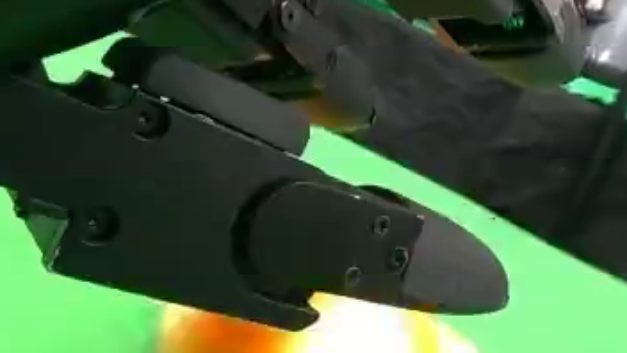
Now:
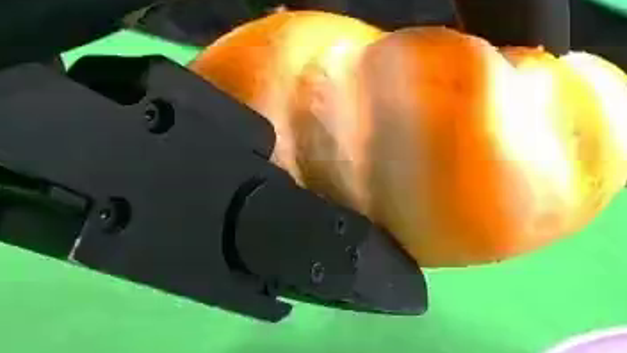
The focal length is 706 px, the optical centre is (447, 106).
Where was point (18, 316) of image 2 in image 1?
hidden
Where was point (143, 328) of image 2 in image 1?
out of view
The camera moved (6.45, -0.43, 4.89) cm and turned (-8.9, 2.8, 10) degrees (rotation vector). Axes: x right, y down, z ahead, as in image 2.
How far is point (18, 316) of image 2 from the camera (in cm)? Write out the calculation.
In image 1: hidden, so can't triangulate
Depth ≈ 20.8 cm
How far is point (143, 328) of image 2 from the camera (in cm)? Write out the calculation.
In image 1: out of view, so can't triangulate
Depth ≈ 21.7 cm
